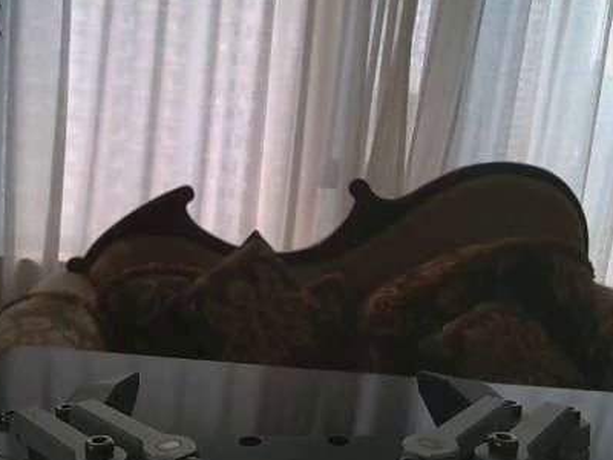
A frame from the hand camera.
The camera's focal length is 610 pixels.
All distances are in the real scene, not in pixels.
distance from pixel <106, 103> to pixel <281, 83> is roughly 71cm
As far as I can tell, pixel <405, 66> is 256cm from the camera.
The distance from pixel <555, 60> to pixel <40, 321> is 235cm.
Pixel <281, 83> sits 249cm from the camera.
